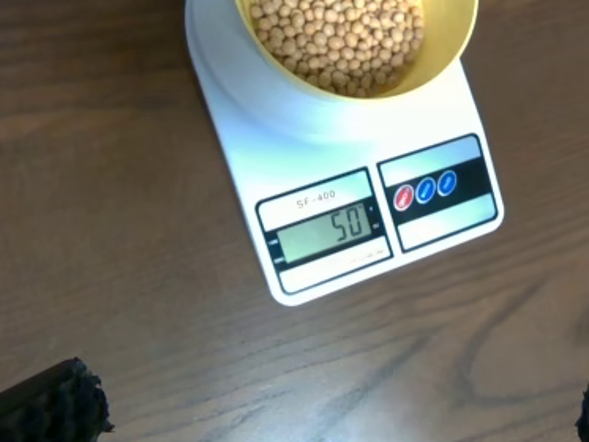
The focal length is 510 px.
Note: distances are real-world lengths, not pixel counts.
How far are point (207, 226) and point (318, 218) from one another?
0.209 ft

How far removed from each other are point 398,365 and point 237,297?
0.106 metres

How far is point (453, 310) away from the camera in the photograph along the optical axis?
31.5 centimetres

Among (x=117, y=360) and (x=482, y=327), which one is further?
(x=482, y=327)

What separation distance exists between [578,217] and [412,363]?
0.152m

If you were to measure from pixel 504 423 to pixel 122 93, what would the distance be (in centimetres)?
30.6

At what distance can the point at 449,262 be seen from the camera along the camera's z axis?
316 mm

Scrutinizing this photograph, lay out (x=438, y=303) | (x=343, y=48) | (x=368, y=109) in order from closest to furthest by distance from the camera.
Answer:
(x=368, y=109)
(x=343, y=48)
(x=438, y=303)

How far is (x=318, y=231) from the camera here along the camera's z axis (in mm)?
289

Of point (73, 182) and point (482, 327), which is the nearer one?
point (73, 182)

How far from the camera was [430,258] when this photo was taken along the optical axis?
0.315 metres

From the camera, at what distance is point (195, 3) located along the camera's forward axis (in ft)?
0.876

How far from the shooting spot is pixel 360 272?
29.4 cm

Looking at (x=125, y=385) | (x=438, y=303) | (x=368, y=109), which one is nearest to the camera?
(x=368, y=109)

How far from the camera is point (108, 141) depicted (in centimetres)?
29.6

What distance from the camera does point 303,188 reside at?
0.285 metres

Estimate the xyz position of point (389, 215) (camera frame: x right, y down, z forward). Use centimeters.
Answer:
(5.5, -0.3, 29.4)

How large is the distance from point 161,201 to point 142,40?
0.093 meters

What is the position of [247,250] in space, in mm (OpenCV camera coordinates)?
(-26, 17, 302)

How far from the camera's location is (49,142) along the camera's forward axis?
292 millimetres

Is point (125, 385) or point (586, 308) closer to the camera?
point (125, 385)

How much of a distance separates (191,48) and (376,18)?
0.100 m

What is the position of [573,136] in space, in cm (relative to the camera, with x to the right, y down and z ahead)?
(19.2, -5.8, 33.3)
